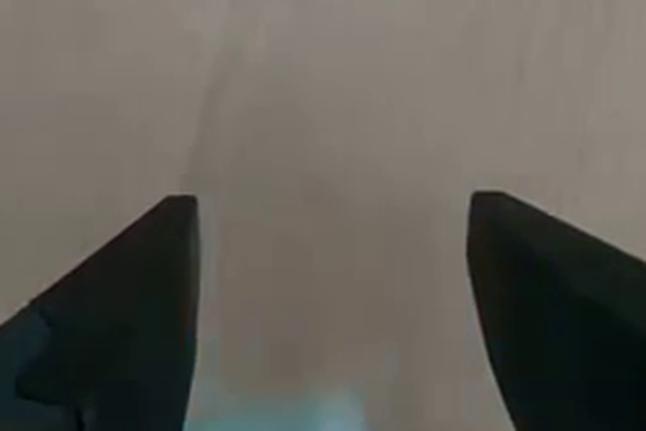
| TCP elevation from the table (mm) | 39 |
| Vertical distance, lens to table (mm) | 146 |
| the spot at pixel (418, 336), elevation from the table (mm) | 0 |
